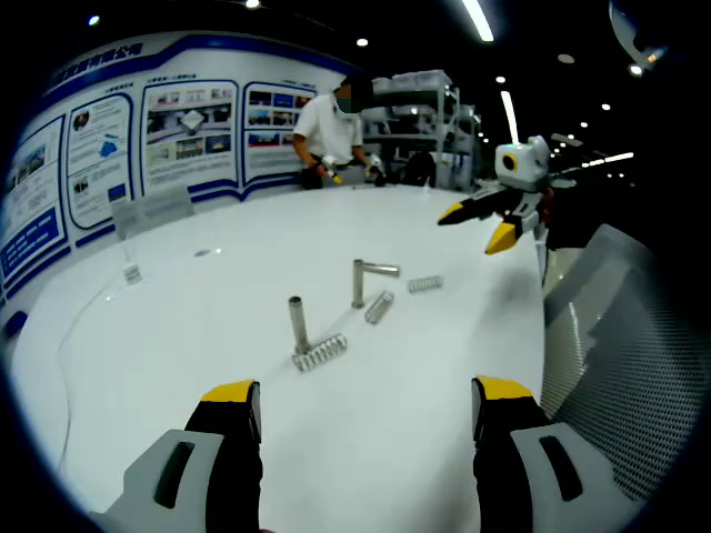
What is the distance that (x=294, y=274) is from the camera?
0.35m

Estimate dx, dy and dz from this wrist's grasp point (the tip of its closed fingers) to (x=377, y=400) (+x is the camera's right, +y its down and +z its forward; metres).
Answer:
(0.009, 0.042, 0.051)

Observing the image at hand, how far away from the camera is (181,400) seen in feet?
0.45

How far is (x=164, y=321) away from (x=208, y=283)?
10.5 cm

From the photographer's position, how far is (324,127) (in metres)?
1.31

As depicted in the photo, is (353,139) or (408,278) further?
(353,139)

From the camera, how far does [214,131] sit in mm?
1559

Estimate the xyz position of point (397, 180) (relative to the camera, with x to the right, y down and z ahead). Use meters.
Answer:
(0.379, -0.992, 2.373)

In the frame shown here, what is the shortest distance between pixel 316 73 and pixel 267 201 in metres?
2.37

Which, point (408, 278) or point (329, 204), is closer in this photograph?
point (408, 278)

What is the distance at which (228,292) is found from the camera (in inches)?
11.72

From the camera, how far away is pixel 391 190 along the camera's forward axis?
1.36m

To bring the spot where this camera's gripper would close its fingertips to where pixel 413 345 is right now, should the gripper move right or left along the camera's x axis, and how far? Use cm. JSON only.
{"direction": "right", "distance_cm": 4.8}

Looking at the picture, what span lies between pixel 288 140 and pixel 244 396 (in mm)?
2759

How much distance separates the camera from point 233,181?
194.4cm

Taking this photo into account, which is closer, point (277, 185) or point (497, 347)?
point (497, 347)

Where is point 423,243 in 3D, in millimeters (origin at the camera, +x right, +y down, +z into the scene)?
(133, -63, 491)

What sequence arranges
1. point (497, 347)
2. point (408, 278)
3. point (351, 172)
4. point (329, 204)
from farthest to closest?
1. point (351, 172)
2. point (329, 204)
3. point (408, 278)
4. point (497, 347)

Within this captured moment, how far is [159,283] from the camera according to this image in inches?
12.09

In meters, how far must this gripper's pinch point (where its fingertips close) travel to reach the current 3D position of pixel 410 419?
0.07

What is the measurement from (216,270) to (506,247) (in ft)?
1.44

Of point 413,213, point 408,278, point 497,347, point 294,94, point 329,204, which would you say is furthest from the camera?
point 294,94

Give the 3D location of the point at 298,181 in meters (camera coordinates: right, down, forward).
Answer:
(-0.747, -1.076, 2.559)

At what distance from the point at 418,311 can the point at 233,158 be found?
2.34 m

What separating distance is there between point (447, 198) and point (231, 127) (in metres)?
2.02

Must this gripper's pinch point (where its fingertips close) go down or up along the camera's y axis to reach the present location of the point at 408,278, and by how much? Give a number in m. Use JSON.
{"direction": "up", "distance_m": 0.051}

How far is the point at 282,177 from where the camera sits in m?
2.37
